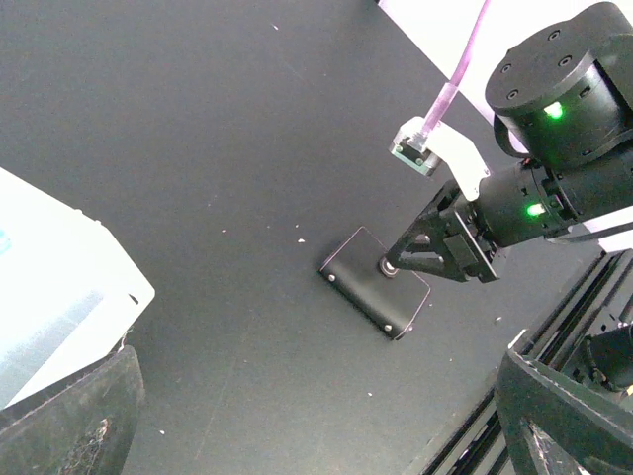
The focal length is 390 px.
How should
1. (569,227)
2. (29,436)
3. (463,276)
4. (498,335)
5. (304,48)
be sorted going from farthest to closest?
(304,48) → (498,335) → (463,276) → (569,227) → (29,436)

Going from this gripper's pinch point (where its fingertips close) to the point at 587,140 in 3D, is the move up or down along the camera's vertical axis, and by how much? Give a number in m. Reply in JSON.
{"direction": "up", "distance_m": 0.088}

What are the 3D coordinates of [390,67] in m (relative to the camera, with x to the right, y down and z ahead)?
(0.125, -0.297, 0.665)

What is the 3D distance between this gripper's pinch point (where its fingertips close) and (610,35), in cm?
20.6

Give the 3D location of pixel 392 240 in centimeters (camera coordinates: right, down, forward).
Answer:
(8.7, 0.0, 45.2)

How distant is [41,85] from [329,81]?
357mm

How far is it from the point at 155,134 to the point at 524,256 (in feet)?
1.621

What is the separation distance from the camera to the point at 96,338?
0.248m

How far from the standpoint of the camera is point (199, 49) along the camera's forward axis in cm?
49.6

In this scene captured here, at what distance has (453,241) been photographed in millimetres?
285

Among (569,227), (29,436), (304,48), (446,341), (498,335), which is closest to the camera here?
(29,436)

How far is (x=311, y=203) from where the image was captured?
432mm

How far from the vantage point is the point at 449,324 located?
1.386 feet

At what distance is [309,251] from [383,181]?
164mm

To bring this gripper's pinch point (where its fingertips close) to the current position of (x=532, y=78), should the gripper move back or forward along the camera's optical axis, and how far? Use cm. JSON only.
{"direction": "forward", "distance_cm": 10.7}

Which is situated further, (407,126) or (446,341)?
(446,341)

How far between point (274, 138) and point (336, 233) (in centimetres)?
14.0

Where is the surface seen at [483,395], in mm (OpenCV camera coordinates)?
(169, 158, 393)

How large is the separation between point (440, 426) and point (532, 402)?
0.317 meters

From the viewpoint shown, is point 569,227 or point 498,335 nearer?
point 569,227

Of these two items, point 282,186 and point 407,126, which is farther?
point 282,186

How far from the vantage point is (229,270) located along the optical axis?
0.352 m

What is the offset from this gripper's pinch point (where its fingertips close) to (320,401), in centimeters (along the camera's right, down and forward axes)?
(0.2, 10.1, 22.8)

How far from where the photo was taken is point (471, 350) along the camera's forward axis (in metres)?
0.415

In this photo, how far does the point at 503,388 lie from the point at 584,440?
0.027 metres

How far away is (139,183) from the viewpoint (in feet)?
1.185

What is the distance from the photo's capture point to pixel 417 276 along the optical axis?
41.7cm
